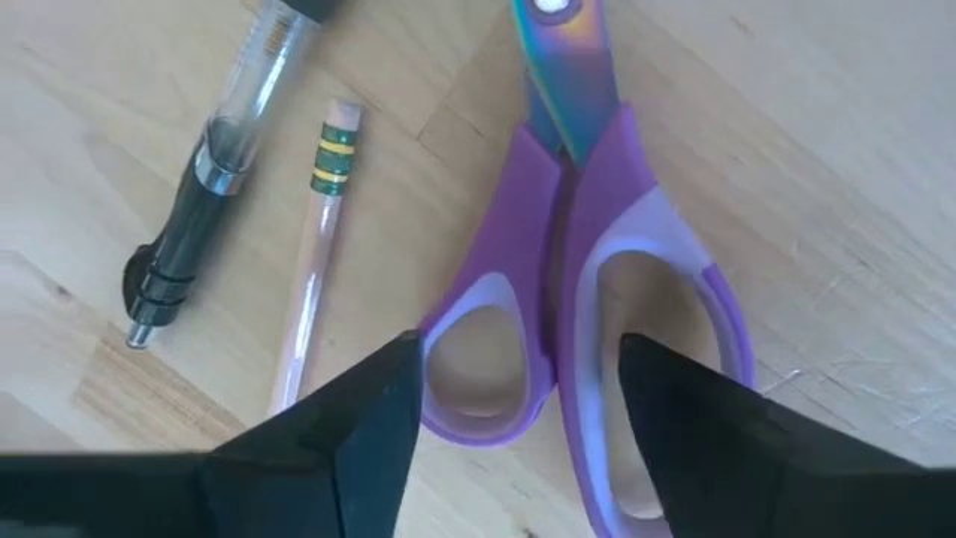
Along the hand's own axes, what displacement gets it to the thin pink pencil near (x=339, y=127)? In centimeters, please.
left: 4, up: 5 and forward: 1
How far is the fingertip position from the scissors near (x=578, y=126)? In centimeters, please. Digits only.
5
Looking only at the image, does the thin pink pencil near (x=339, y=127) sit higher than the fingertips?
yes
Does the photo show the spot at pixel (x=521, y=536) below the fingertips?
yes
